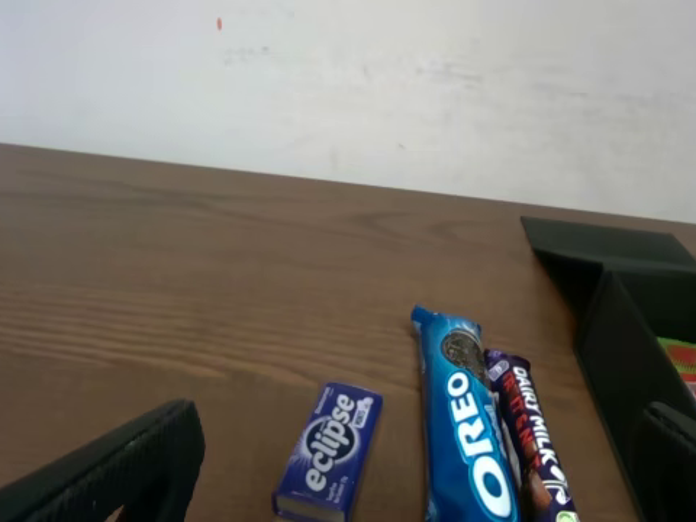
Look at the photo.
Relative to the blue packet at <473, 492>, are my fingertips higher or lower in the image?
higher

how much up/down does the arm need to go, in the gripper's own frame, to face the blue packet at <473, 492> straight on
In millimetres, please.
128 mm down

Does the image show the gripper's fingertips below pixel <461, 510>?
no

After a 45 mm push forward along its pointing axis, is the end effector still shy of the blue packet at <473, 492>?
yes

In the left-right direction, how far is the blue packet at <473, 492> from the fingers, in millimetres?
29 mm to the right

